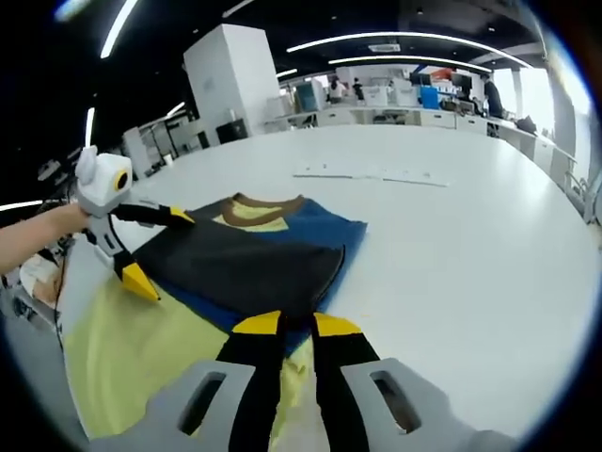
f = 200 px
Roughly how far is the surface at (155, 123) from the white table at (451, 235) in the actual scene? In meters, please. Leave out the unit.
7.705
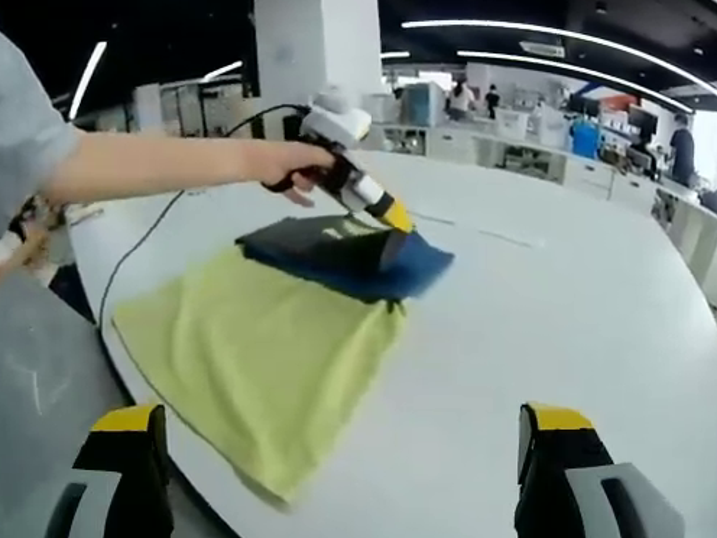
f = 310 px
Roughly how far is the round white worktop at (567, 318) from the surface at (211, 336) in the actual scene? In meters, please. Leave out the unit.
0.431
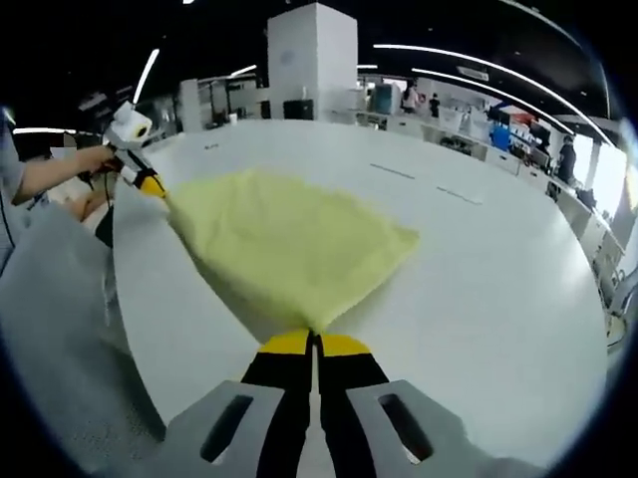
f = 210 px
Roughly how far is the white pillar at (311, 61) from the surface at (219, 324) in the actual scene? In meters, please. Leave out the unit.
3.189
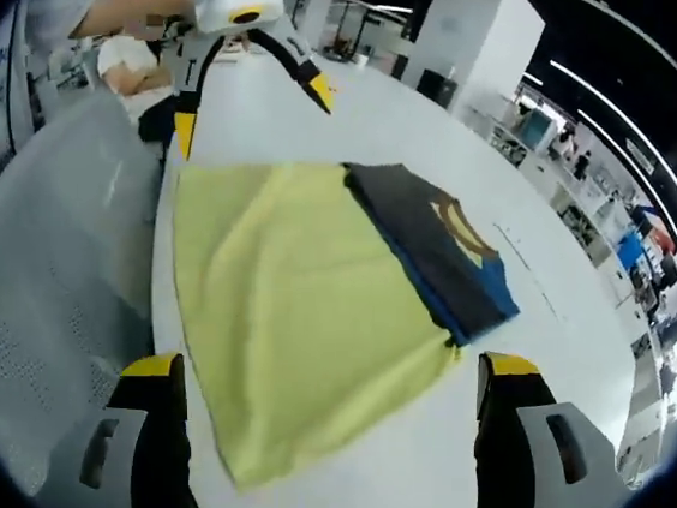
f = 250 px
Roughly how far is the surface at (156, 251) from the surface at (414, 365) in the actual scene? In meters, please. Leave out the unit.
0.278
